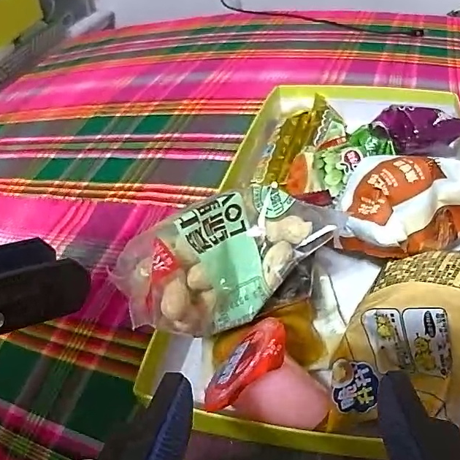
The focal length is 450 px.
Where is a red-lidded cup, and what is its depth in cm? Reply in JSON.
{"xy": [247, 363], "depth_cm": 16.8}
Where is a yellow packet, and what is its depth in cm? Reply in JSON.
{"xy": [437, 345], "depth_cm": 15.6}
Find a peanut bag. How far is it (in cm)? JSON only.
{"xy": [211, 265], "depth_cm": 18.8}
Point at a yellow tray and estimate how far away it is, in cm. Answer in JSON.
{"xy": [167, 360], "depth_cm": 20.8}
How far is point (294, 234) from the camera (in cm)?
19.5
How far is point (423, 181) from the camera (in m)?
0.21
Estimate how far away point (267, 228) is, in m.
0.20
